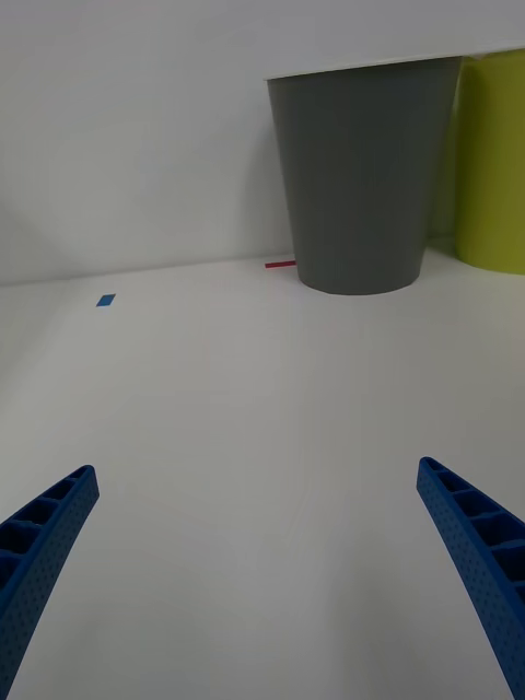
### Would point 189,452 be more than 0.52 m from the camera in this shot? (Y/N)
N

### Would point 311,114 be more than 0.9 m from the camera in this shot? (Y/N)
N

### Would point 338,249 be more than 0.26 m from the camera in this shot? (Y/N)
Y

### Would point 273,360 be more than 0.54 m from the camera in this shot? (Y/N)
N

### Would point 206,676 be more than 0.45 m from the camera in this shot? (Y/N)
N

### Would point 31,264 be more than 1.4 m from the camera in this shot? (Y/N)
N

